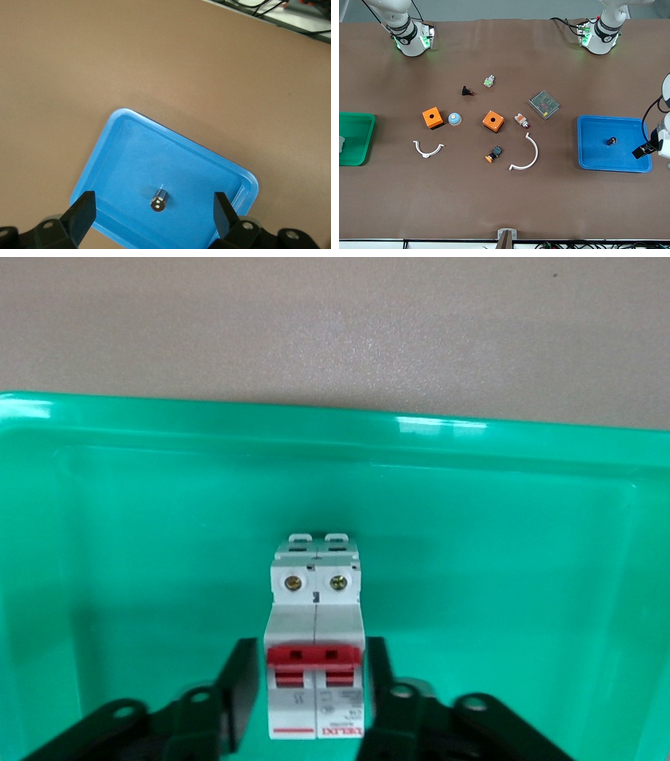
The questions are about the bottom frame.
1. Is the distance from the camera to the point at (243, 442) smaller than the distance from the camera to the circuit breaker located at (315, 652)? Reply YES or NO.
NO
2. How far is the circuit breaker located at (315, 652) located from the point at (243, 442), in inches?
3.4 inches
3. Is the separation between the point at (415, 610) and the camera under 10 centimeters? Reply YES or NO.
NO
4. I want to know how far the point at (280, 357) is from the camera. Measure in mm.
180 millimeters
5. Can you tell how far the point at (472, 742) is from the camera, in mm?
99 millimeters
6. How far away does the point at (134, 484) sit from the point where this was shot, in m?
0.195 meters
